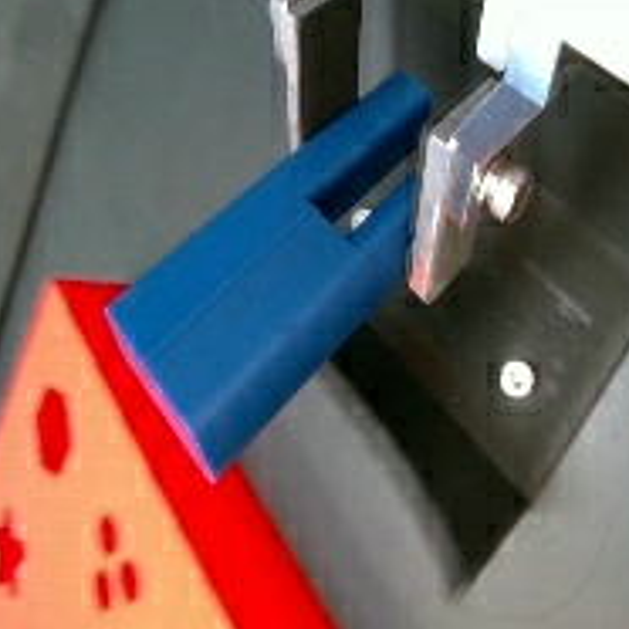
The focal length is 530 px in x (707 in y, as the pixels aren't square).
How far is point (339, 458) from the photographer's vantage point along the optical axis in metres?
0.236

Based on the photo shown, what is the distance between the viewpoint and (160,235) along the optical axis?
0.999ft

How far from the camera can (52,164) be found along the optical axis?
1.206 feet

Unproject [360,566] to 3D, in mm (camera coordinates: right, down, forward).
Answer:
(20, 82, 229)

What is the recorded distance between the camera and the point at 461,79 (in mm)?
188

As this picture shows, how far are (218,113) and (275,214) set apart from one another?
16.3 centimetres

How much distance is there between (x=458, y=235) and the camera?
0.399 feet

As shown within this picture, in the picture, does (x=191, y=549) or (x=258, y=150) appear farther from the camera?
(x=258, y=150)

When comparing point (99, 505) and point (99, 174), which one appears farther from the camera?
point (99, 174)

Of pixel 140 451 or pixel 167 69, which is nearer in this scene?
pixel 140 451

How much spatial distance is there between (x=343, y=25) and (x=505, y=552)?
150 mm

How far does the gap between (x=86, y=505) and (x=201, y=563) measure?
76 millimetres

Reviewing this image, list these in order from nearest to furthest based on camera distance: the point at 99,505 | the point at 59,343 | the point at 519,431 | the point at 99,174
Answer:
the point at 519,431 → the point at 99,505 → the point at 59,343 → the point at 99,174

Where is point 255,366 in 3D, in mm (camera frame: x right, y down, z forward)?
(-13, 8, 115)

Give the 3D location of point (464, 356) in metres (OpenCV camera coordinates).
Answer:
(0.056, 0.012, 0.196)

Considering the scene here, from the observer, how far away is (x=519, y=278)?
0.185m

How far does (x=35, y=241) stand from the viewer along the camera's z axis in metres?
0.379

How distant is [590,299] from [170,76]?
237 millimetres

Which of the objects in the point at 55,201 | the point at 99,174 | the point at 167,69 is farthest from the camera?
the point at 55,201

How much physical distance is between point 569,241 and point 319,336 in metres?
0.104

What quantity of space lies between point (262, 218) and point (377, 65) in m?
0.119

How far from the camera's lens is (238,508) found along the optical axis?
0.816 ft

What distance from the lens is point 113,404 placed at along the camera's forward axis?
247 millimetres
